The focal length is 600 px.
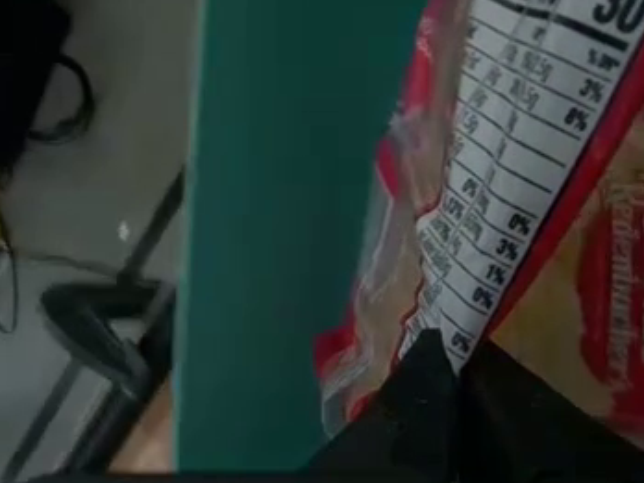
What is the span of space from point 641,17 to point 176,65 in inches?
71.28

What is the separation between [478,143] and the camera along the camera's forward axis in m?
0.097

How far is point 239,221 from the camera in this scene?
223mm

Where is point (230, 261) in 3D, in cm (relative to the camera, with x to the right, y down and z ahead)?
(-3.2, 0.7, 22.0)

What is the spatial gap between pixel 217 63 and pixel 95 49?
6.572ft

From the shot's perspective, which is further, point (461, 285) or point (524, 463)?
point (461, 285)

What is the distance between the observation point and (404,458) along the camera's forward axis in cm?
6.0

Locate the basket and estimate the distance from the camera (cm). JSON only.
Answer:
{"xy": [269, 197], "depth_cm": 22.7}

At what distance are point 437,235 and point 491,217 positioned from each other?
15mm

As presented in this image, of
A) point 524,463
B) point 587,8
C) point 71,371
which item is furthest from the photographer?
point 71,371

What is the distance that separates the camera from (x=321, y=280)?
0.753 feet

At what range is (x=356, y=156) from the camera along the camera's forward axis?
0.237 metres

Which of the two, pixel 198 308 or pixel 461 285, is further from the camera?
pixel 198 308

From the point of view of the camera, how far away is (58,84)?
6.938ft

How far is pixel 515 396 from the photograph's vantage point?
0.242 ft

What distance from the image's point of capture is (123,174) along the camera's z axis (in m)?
1.866

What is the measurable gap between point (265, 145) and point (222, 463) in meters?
0.115

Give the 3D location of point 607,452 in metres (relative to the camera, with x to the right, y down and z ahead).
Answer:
(0.030, 0.022, 0.059)
